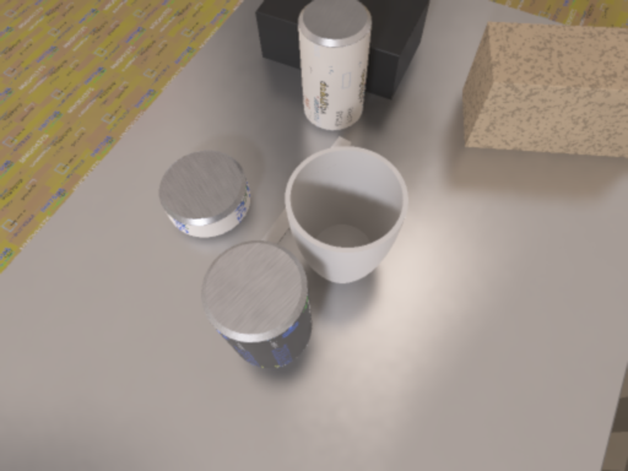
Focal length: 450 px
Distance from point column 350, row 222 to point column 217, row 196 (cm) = 12.9 centimetres
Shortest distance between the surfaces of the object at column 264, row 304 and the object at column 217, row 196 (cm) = 6.8 centimetres
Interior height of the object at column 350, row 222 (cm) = 10.2 centimetres
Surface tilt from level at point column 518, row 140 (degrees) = 90 degrees
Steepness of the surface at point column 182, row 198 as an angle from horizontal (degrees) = 0 degrees
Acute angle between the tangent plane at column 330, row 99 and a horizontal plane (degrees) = 90 degrees
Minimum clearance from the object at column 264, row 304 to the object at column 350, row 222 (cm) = 1.3 centimetres
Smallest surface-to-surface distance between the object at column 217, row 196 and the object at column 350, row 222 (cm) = 6.5 centimetres
